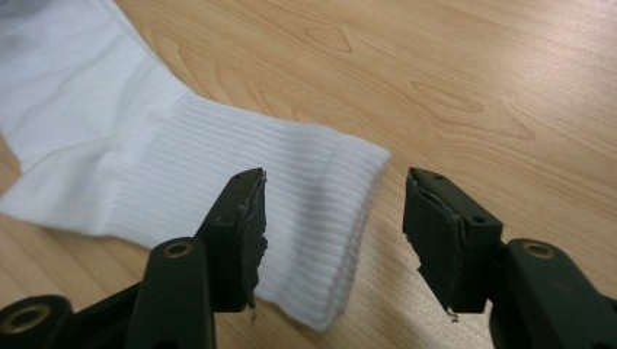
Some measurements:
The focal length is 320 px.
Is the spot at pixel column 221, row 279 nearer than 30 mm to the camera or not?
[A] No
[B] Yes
A
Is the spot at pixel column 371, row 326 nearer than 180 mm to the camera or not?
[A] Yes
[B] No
A
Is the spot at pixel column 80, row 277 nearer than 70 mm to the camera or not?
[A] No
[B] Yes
A
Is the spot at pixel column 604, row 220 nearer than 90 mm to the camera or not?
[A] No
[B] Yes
A
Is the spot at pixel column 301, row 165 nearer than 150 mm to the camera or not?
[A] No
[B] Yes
B
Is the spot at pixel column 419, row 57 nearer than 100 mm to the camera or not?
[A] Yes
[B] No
B
